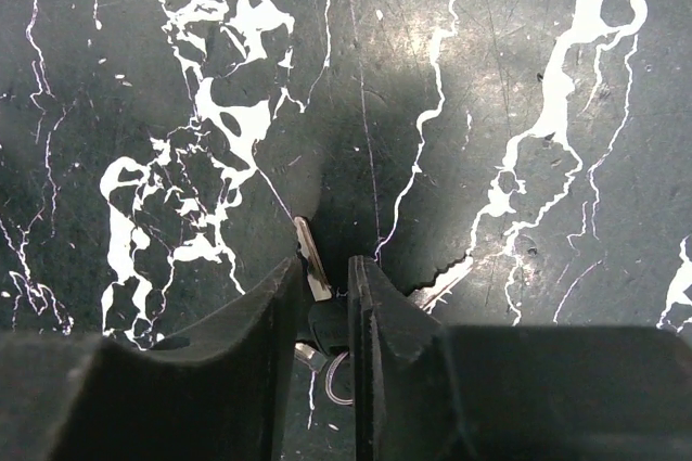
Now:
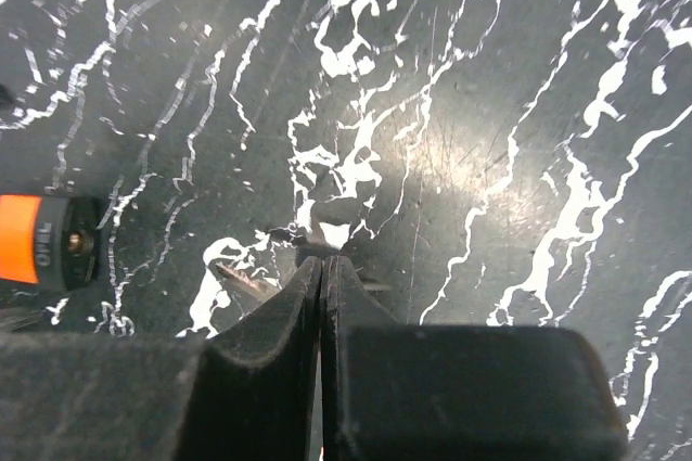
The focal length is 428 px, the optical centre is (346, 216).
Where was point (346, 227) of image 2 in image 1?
[264, 104]
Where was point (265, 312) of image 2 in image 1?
on the gripper
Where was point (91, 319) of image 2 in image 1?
[5, 294]
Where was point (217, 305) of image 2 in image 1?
[136, 247]
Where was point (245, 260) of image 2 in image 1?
[151, 183]
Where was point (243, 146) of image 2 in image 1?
[98, 25]
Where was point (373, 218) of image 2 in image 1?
[297, 82]
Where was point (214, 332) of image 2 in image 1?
[144, 282]
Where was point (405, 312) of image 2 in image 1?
[371, 206]
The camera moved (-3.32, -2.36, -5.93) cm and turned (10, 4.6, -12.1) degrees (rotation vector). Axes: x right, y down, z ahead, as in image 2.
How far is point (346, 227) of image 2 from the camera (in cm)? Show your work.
Same point in image 1: (264, 104)
Lens distortion: small
Corrected for the turn = (264, 104) rotated by (-10, -4.6, 12.1) degrees = (249, 162)
Shift in x = 249 - 346 = -97 px
Pixels from centre = 249 - 346 = -97 px
Depth = (focal length * move right - pixels from centre * move ahead) / shift = (428 * (-3.32) - (-97) * (-5.93)) / (-97) = (-1420.96 - 575.21) / (-97) = -1996.17 / (-97) = 20.6 cm
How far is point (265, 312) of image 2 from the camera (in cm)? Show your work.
Same point in image 1: it moves with the camera, so can't triangulate
Depth ~ 9.2 cm
